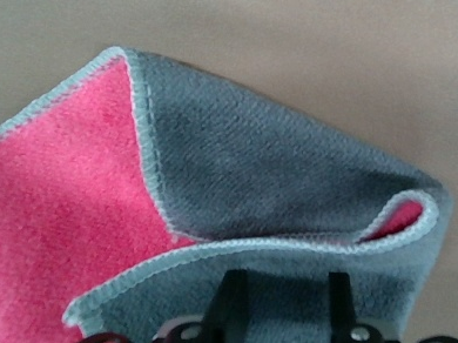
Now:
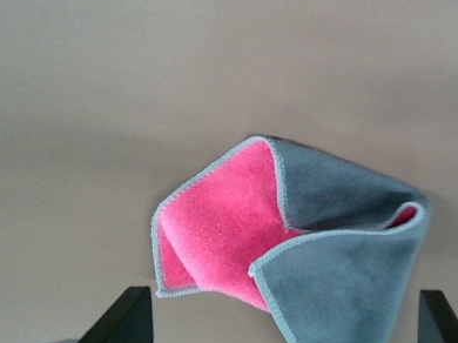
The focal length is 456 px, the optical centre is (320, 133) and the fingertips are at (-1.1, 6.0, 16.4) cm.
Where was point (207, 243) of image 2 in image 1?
out of view
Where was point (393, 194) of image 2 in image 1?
[379, 177]
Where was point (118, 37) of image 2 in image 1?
out of view
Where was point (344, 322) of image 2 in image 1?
out of view
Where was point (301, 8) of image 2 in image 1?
out of view
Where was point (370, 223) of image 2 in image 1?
[332, 231]
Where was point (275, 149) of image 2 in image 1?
[135, 71]
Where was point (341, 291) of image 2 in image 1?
out of view
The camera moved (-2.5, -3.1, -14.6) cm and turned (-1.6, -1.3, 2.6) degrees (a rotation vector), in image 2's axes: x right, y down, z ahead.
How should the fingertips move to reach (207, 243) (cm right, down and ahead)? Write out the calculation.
Match in image 1: out of view, so can't triangulate
Depth ≈ 29.1 cm
Right of the camera = (x - centre x) × depth / focal length = (207 - 320) × 29.1 / 456 = -7.2 cm
Down from the camera = (y - centre y) × depth / focal length = (243 - 133) × 29.1 / 456 = 7.0 cm
Offset = (right, down, depth) - fingertips = (-7.2, 7.0, 29.1) - (-1.1, 6.0, 16.4) = (-6.1, 1.0, 12.7) cm
Between the fingers? no
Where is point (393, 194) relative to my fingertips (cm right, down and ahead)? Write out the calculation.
Match in image 1: (379, 177)
Lens distortion: small
Without the rotation = (379, 177) rotated by (1.6, 1.3, -2.6) degrees = (391, 161)
Shift in y = 161 - 194 = -33 px
Pixels from centre = 161 - 133 = 28 px
Depth = (focal length × move down - pixels from centre × move ahead) / shift = (456 × (-3.1) - 28 × (-14.6)) / (-33) = (-1413.6 - (-408.8)) / (-33) = -1004.8 / (-33) = 30.4 cm
Right of the camera = (x - centre x) × depth / focal length = (393 - 320) × 30.4 / 456 = 4.9 cm
Down from the camera = (y - centre y) × depth / focal length = (194 - 133) × 30.4 / 456 = 4.1 cm
Offset = (right, down, depth) - fingertips = (4.9, 4.1, 30.4) - (-1.1, 6.0, 16.4) = (6.0, -1.9, 14.0) cm
Between the fingers? no
